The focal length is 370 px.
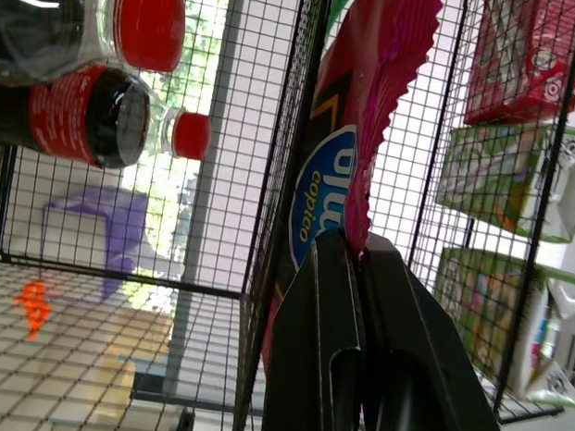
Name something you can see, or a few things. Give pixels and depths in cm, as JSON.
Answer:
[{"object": "blue round logo", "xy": [318, 196], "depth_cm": 12.2}]

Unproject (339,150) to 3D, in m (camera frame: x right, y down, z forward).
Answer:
(0.016, -0.020, 0.111)

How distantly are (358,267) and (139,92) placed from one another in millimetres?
183

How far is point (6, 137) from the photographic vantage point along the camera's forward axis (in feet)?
0.668

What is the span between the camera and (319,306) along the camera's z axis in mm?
65

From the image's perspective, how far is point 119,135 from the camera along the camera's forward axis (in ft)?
0.673

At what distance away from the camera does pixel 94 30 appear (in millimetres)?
132

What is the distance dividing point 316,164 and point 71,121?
0.143 meters

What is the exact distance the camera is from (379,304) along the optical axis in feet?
0.210

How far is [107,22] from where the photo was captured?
132 millimetres

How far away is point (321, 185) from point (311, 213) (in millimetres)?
11

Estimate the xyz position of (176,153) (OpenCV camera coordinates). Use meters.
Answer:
(-0.071, -0.040, 0.233)

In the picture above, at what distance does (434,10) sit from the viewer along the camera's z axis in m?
0.075

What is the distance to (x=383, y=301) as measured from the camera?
0.064m

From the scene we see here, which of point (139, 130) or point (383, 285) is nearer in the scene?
point (383, 285)

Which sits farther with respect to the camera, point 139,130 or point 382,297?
point 139,130

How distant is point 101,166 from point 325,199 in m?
0.165

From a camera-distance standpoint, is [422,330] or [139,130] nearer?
[422,330]
